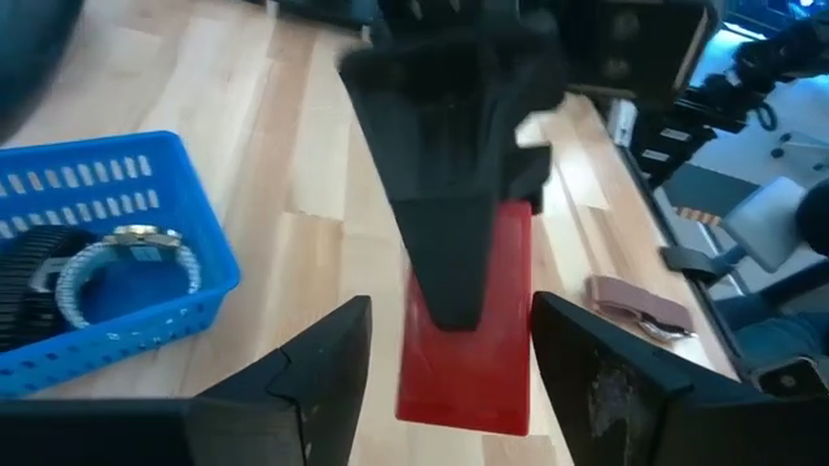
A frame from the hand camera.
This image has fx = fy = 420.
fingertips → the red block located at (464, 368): 1.5 cm.
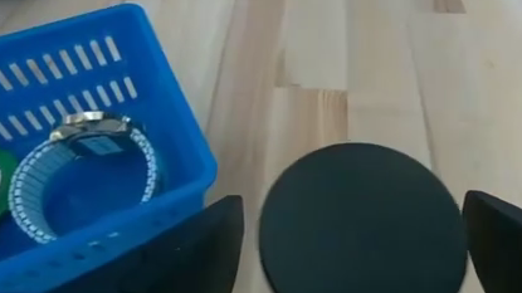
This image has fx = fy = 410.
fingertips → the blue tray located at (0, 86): 17.9 cm.
